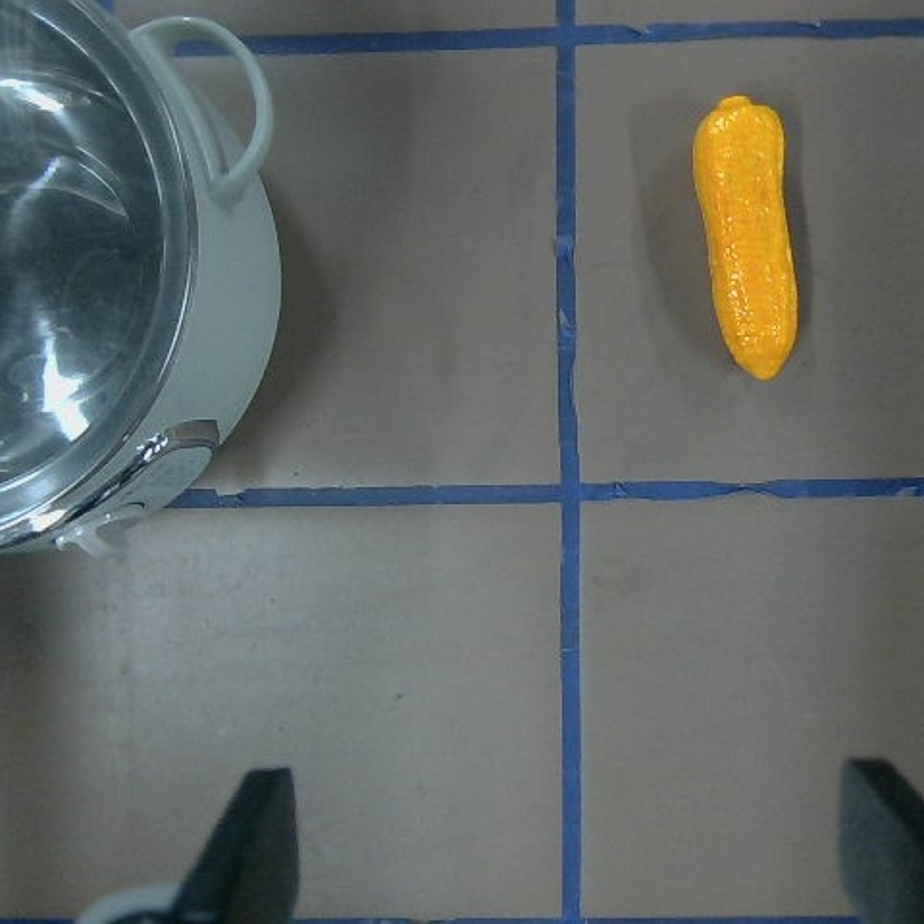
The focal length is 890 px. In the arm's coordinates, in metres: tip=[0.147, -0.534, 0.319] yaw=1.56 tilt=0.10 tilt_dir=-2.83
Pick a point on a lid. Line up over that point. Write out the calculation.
Lid: at (35, 210)
Where the gripper would land: (539, 572)
Error right in the picture ≈ -0.220 m
Error up in the picture ≈ 0.172 m
Picture right, in the arm's axes = (cos(yaw), sin(yaw)) = (cos(1.56), sin(1.56)) = (0.011, 1.000)
Picture up, in the arm's axes = (-sin(yaw), cos(yaw)) = (-1.000, 0.011)
Move = error right × picture right + error up × picture up = -0.220 × (0.011, 1.000) + 0.172 × (-1.000, 0.011) = (-0.174, -0.218) m
New position = tip + move = (0.147, -0.534) + (-0.174, -0.218) = (-0.027, -0.752) m
Distance to move = √((-0.174)² + (-0.218)²) = 0.279 m
Lined up before moving (within 0.02 m)? 0.279 ≥ 0.02, so no
